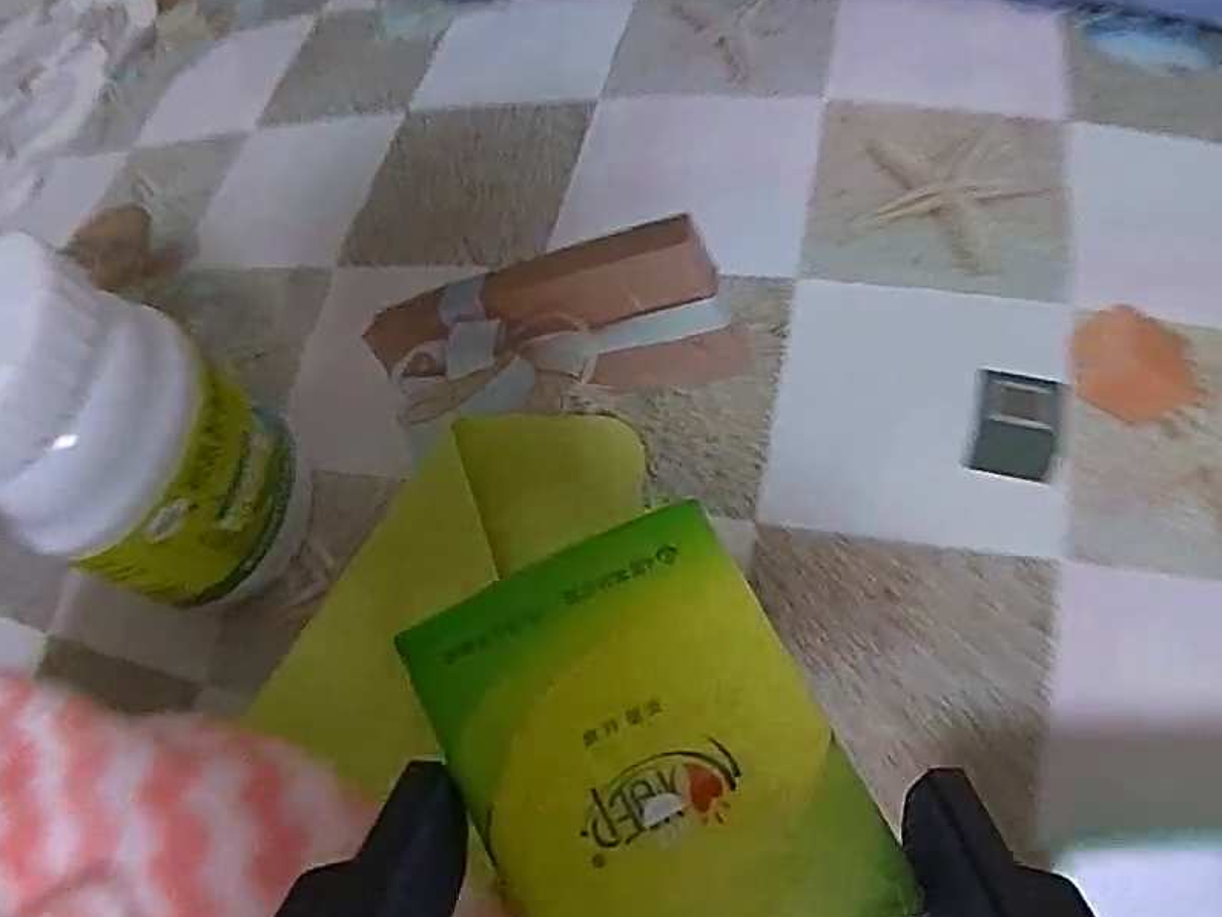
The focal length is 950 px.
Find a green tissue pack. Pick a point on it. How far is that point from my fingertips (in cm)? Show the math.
Where the fingertips would meet: pixel (681, 792), depth ≈ 12.9 cm
Green tissue pack: pixel (686, 840), depth ≈ 10.6 cm
Forward = object depth - fingertip depth = 10.6 - 12.9 = -2.3 cm
Right of the fingertips ≈ 0.0 cm
Down from the fingertips ≈ -0.1 cm
Total distance = sqrt(forward^2 + right^2 + down^2) = sqrt((-2.3)^2 + 0.0^2 + (-0.1)^2) = 2.3 cm
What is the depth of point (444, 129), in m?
0.266
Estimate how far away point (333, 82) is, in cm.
28.9
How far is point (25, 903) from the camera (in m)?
0.128
